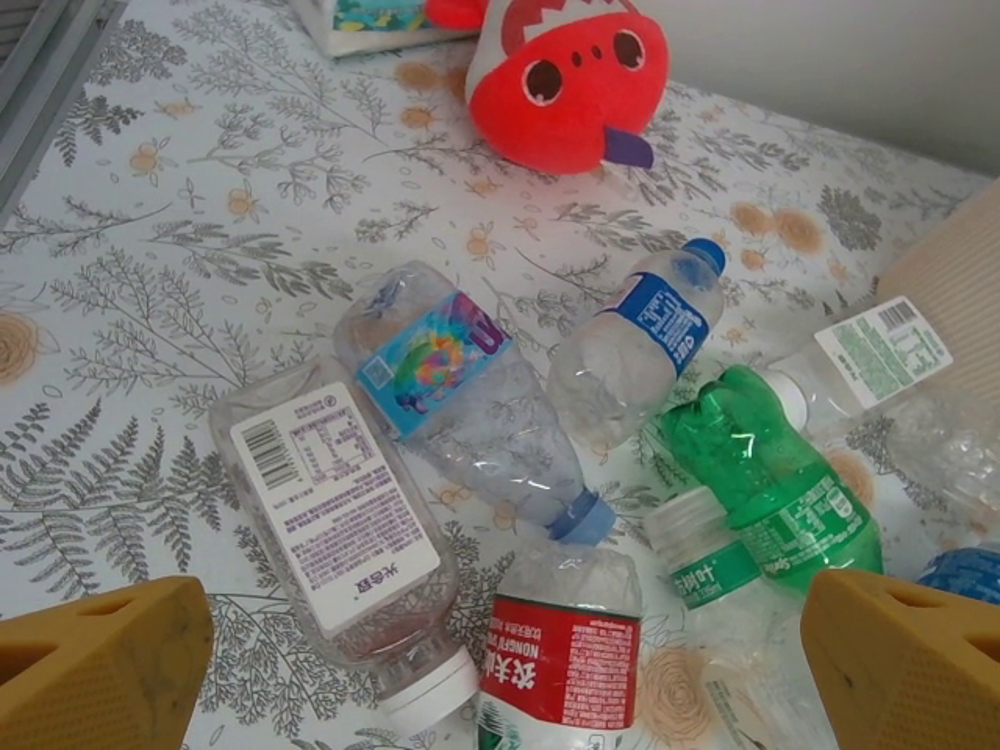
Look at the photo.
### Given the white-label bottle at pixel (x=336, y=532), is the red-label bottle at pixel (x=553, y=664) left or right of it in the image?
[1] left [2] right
2

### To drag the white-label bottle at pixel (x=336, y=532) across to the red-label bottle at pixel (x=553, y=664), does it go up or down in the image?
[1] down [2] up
1

